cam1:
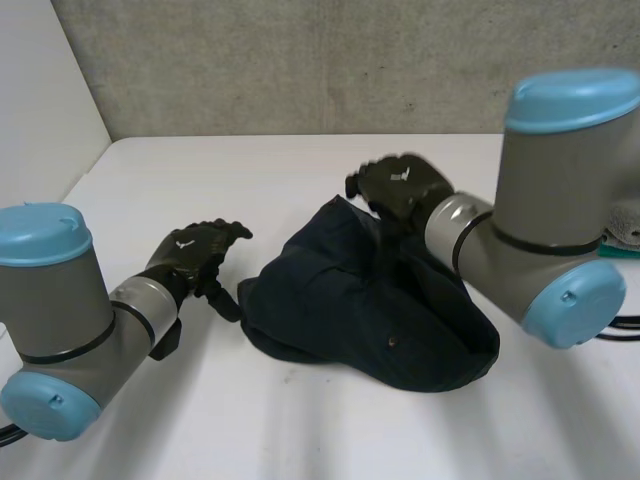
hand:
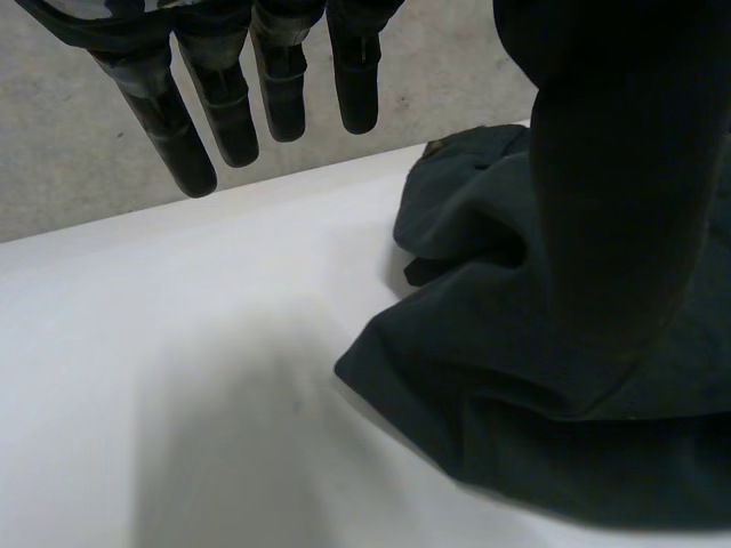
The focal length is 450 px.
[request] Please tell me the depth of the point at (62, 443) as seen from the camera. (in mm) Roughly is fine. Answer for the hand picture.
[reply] Approximately 198 mm.
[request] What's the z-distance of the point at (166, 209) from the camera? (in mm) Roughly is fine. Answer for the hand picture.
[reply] The depth is 598 mm.
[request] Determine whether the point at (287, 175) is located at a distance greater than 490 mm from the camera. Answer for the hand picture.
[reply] yes
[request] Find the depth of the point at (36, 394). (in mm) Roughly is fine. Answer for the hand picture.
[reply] Estimated at 234 mm.
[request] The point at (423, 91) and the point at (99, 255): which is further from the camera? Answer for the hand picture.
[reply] Probably the point at (423, 91).
